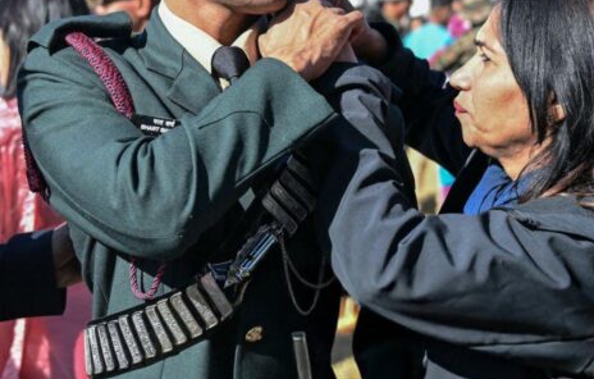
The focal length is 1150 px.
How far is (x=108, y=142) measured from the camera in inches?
75.4

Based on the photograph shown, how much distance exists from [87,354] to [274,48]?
0.69 m

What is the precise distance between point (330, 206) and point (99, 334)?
51cm

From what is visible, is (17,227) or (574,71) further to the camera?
(17,227)

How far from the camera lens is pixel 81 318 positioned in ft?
12.4

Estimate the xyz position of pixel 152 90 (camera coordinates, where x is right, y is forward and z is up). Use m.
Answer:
(-0.28, 2.22, 0.19)

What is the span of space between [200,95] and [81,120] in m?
0.30

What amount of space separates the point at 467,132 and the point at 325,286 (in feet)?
1.31

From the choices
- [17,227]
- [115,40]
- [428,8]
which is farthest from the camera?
[428,8]

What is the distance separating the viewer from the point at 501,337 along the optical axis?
1.99 m

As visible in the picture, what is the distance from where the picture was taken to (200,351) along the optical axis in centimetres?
205

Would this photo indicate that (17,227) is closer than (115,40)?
No

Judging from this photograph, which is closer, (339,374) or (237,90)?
(237,90)

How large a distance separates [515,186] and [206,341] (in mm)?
650

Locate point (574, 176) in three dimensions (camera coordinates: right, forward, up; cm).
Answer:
(49, 213, 2)

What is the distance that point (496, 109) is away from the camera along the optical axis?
2.19 m

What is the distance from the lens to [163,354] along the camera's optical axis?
206 cm

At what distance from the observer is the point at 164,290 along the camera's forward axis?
2086 millimetres

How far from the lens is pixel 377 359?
2.30m

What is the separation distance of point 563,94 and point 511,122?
110mm

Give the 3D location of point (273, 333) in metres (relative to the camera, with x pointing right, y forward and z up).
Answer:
(-0.04, 2.14, -0.27)

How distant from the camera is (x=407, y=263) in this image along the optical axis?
6.36 ft

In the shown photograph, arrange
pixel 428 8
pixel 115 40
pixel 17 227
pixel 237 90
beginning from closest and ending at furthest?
pixel 237 90 < pixel 115 40 < pixel 17 227 < pixel 428 8
